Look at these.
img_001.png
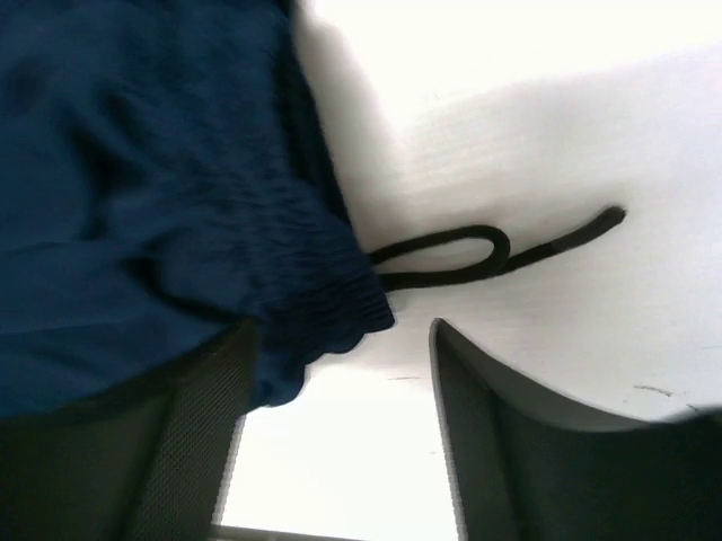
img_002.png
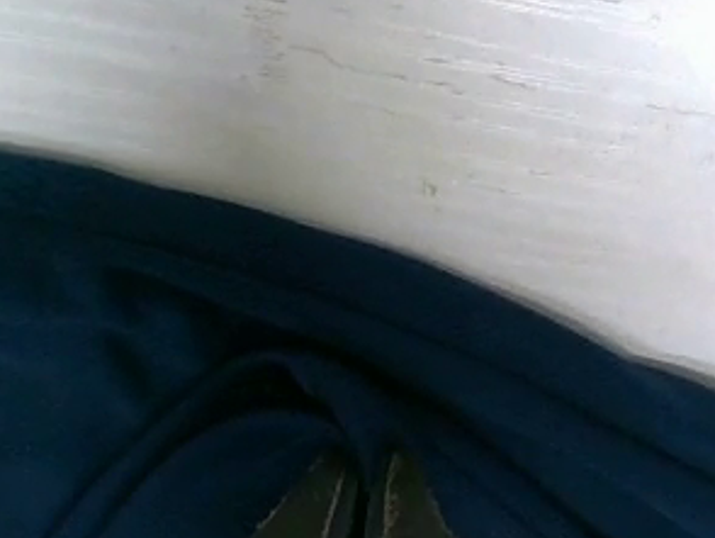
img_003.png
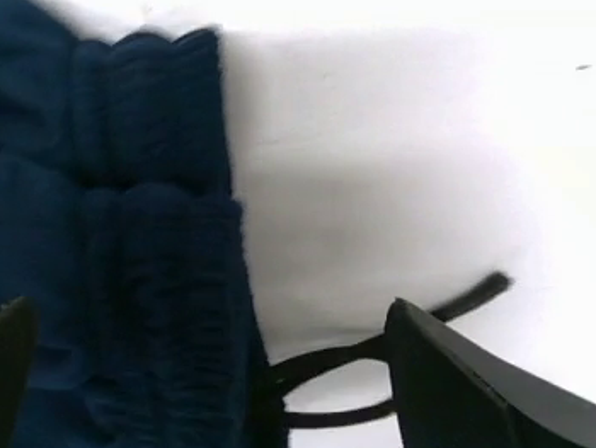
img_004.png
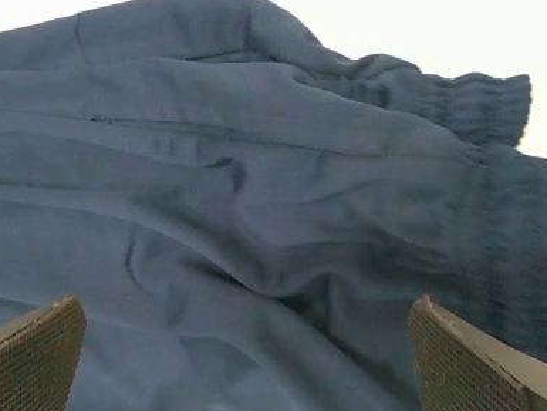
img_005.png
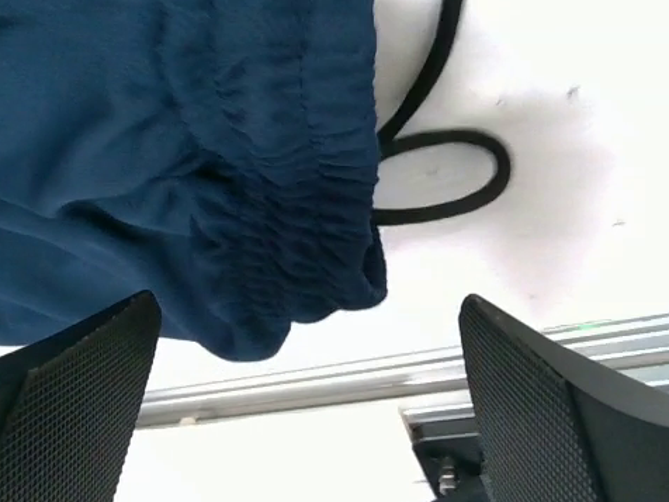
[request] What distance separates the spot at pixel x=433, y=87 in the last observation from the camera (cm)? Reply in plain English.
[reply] The distance between the camera and the spot at pixel x=433, y=87 in the last observation comes out to 18.8 cm.
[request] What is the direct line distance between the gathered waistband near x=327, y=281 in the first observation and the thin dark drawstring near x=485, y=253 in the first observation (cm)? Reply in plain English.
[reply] distance from the gathered waistband near x=327, y=281 in the first observation to the thin dark drawstring near x=485, y=253 in the first observation is roughly 6.8 cm
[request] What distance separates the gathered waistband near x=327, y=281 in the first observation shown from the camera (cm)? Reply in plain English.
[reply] Along the camera's viewing axis, the gathered waistband near x=327, y=281 in the first observation shown is 19.2 cm out.
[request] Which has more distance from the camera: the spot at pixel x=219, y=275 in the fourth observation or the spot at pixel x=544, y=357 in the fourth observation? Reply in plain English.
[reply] Looking at the spot at pixel x=544, y=357 in the fourth observation and the spot at pixel x=219, y=275 in the fourth observation, the one further back is the spot at pixel x=219, y=275 in the fourth observation.
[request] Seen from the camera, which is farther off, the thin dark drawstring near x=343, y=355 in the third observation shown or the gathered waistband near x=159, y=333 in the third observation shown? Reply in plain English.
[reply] Comparing the thin dark drawstring near x=343, y=355 in the third observation shown with the gathered waistband near x=159, y=333 in the third observation shown, the object at greater depth is the thin dark drawstring.
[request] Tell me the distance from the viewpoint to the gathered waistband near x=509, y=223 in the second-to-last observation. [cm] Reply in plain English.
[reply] The camera sees the gathered waistband near x=509, y=223 in the second-to-last observation at a depth of 20.4 cm.
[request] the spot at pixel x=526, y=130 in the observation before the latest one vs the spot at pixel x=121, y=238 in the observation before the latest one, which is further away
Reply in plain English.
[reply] Between the spot at pixel x=526, y=130 in the observation before the latest one and the spot at pixel x=121, y=238 in the observation before the latest one, the one lying at greater depth is the spot at pixel x=121, y=238 in the observation before the latest one.
